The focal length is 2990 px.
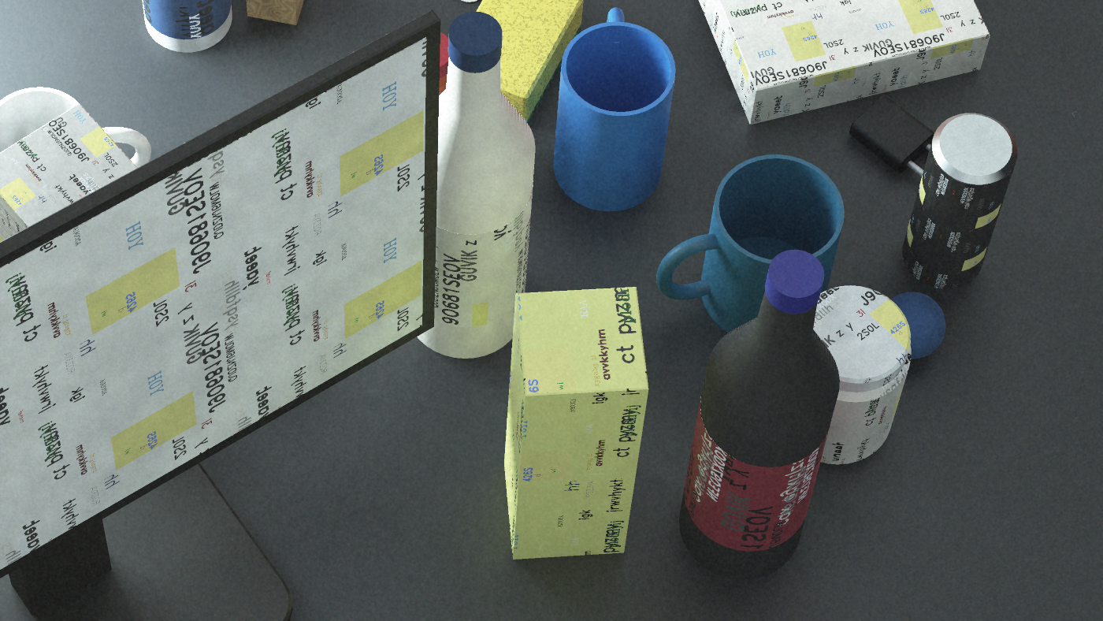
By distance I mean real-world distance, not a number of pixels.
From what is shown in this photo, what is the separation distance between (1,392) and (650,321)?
0.516 metres

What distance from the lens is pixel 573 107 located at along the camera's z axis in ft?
6.166

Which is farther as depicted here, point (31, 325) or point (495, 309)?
point (495, 309)

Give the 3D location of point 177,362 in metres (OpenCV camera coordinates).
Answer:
(-0.204, 0.028, 1.632)

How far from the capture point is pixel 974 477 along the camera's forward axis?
187.3 cm

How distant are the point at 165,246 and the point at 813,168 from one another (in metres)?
0.498

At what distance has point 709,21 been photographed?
6.677ft

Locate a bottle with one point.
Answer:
(761,429)

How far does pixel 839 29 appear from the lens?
1992mm

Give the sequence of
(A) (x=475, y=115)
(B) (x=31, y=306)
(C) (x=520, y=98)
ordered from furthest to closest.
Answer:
1. (C) (x=520, y=98)
2. (A) (x=475, y=115)
3. (B) (x=31, y=306)

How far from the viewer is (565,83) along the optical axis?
1.874 metres

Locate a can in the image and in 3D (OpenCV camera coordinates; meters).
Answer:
(959, 200), at (0.252, -0.068, 1.846)

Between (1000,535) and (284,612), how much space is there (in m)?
0.445

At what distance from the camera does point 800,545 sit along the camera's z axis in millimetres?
1844

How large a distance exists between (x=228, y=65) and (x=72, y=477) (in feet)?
1.423

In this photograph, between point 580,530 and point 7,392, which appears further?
point 580,530

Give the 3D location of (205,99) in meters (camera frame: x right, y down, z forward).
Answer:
(-0.231, -0.140, 1.991)

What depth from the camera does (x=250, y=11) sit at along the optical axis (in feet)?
6.626

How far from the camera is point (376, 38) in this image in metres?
2.022
